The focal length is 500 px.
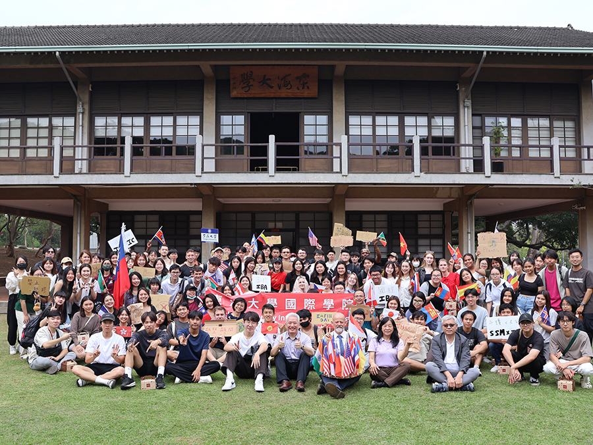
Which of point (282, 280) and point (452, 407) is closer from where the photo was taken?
point (452, 407)

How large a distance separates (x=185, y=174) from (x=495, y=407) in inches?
422

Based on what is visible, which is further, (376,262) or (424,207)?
(424,207)

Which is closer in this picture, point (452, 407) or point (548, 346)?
point (452, 407)

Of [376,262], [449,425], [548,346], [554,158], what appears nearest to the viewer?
[449,425]

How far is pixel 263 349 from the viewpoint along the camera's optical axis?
6789mm

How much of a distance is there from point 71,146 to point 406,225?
1106 cm

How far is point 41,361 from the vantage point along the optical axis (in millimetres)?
7352

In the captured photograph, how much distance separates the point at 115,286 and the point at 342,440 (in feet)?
16.8

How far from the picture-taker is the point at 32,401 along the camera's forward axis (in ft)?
19.4

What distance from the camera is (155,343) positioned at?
6.73 meters

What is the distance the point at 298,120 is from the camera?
17062 millimetres

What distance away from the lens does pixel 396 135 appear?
53.3ft

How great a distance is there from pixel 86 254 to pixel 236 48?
291 inches

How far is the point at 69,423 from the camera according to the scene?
5133 mm

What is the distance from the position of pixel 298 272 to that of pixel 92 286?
12.0 ft

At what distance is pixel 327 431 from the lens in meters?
4.94

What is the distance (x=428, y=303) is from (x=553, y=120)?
1151 cm

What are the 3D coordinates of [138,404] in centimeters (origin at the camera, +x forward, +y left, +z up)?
(578, 183, -211)

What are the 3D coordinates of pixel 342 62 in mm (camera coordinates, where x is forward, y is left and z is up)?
(15000, -1395, 4799)

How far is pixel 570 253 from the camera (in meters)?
7.74

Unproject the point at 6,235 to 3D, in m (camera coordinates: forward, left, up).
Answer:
(51.84, 30.13, -1.33)

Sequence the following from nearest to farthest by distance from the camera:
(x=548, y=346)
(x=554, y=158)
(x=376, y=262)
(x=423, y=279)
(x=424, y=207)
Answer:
(x=548, y=346) → (x=423, y=279) → (x=376, y=262) → (x=554, y=158) → (x=424, y=207)
